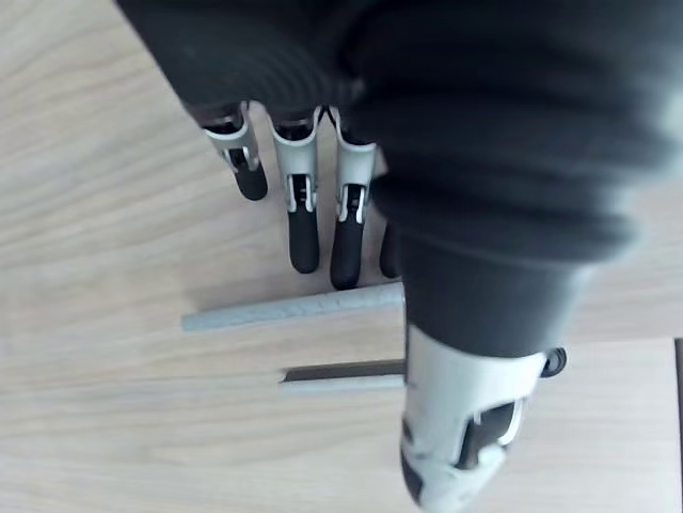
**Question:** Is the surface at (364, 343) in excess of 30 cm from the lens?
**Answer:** no

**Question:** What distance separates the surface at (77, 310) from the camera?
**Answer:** approximately 25.4 cm

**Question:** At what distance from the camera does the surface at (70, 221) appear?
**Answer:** approximately 24.7 cm

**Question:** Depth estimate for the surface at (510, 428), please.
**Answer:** approximately 7.1 cm

